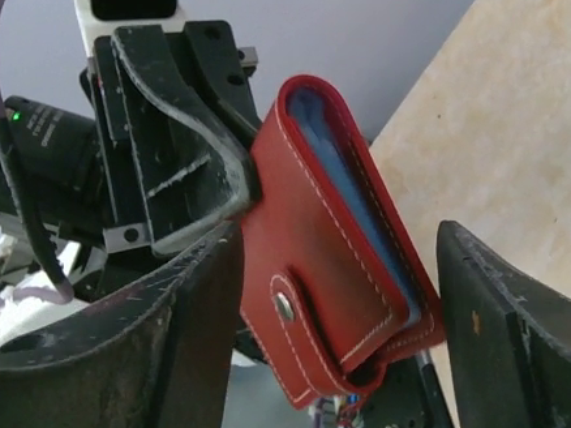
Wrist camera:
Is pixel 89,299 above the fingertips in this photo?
No.

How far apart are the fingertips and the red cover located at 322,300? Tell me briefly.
The distance separating the red cover located at 322,300 from the fingertips is 0.020 m.

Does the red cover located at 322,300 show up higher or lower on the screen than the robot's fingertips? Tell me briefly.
The red cover located at 322,300 is lower in the image.

